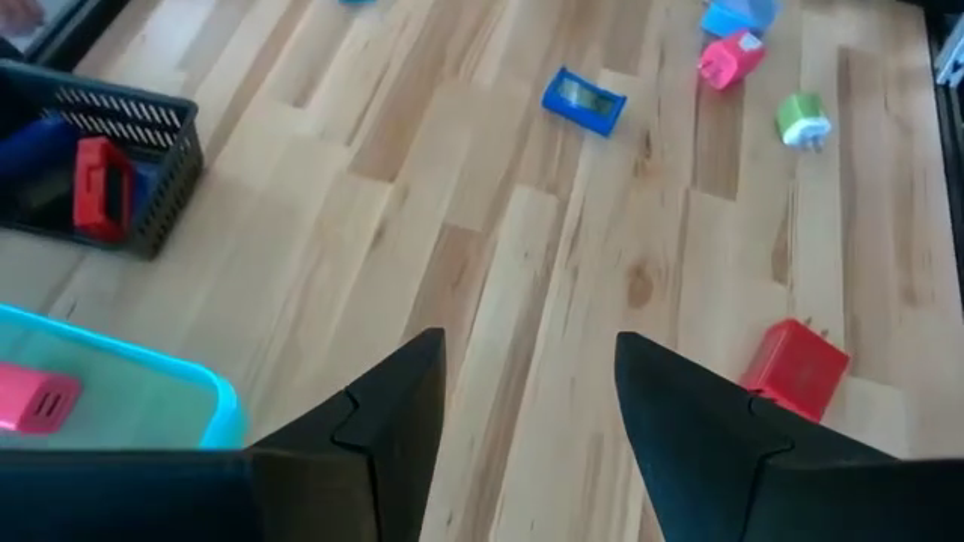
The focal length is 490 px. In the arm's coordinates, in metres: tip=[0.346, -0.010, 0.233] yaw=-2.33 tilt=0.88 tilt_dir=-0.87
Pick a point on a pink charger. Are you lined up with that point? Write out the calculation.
Pink charger: pixel (38, 392)
Going straight down, the gripper lands at: (456, 482)
Gap right in the picture: about -0.238 m
Gap up in the picture: about 0.039 m
Picture right, in the arm's axes = (cos(yaw), sin(yaw)) = (cos(-2.33), sin(-2.33)) = (-0.688, -0.725)
Picture up, in the arm's axes = (-sin(yaw), cos(yaw)) = (0.725, -0.688)
Move = gap right * picture right + gap up * picture up = -0.238 * (-0.688, -0.725) + 0.039 * (0.725, -0.688) = (0.192, 0.146) m
Target = tip + move = (0.346, -0.010) + (0.192, 0.146) = (0.538, 0.136) m
Length of the move = sqrt(0.192^2 + 0.146^2) = 0.241 m
Lined up (within 0.02 m)? 0.241 >= 0.02, so no
